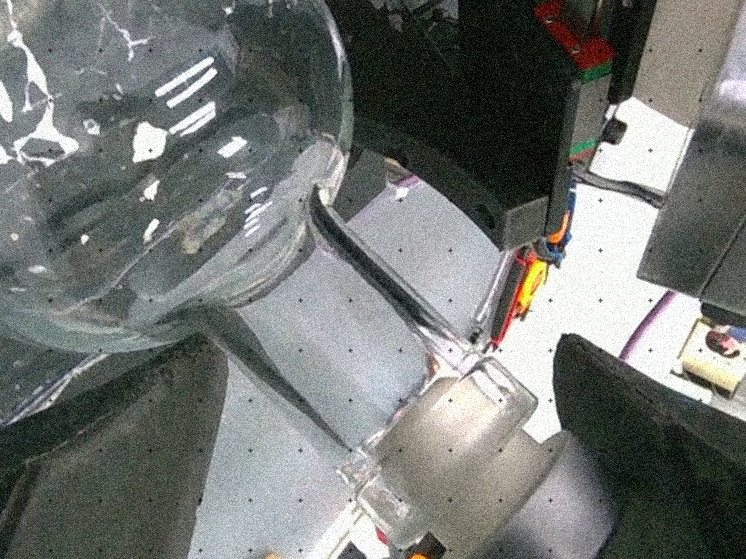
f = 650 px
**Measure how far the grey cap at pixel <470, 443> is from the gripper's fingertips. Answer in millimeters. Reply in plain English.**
About 48 mm.

